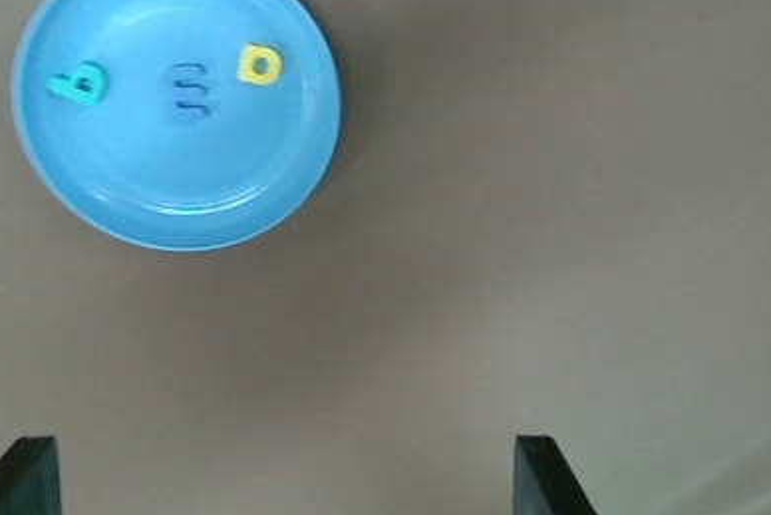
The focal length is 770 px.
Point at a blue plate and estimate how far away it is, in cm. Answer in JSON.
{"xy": [179, 92], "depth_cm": 48.7}
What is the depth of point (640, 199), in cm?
55.5
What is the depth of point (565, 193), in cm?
54.8
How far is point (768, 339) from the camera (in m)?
0.611
